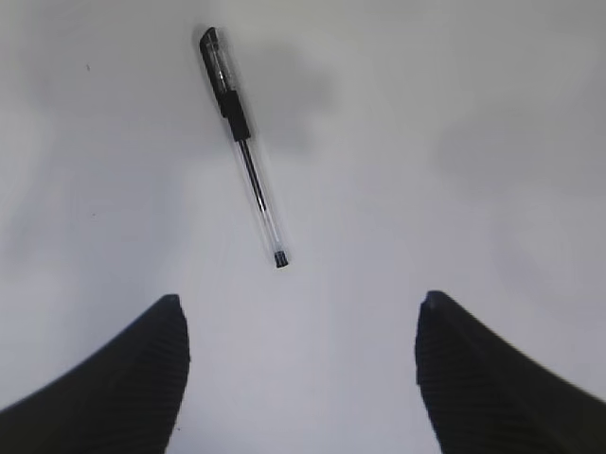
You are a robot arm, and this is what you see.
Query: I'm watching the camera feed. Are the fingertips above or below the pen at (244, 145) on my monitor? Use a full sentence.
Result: In the photo, the fingertips are below the pen at (244, 145).
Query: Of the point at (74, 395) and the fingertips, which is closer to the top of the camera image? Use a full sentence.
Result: The fingertips are closer to the top edge than the point at (74, 395).
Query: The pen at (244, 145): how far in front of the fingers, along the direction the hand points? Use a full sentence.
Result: Moving straight along its axis, the tool tip reaches the level of the pen at (244, 145) after 178 mm.
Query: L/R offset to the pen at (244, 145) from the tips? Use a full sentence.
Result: The horizontal offset in the image from the tool tip to the pen at (244, 145) is 31 mm to the left.
